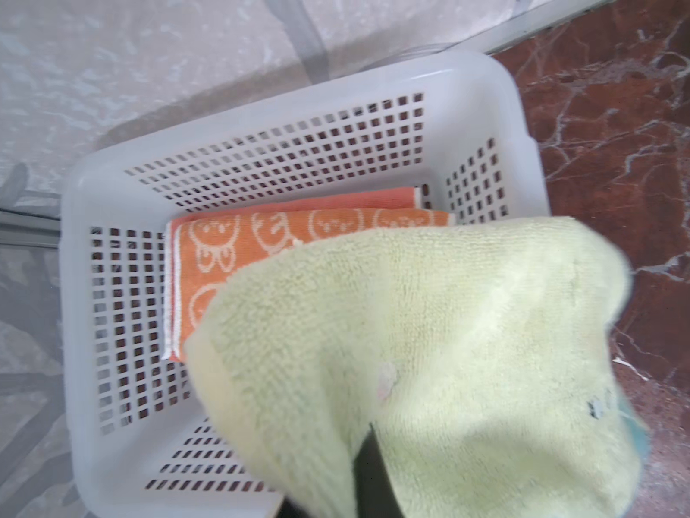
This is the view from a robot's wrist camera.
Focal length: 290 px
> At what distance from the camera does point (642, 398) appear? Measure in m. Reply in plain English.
Point (642, 398) is at a depth of 0.238 m.
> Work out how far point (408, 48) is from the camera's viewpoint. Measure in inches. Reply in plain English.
The camera is separated from point (408, 48) by 11.4 in.
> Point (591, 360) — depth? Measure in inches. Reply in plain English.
Relative to the camera, point (591, 360) sits at a depth of 5.5 in.
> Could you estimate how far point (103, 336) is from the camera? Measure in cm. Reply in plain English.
Point (103, 336) has a depth from the camera of 24.8 cm.
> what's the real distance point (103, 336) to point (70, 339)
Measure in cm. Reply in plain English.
The direct distance between point (103, 336) and point (70, 339) works out to 2.1 cm.
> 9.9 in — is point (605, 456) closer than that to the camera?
Yes.
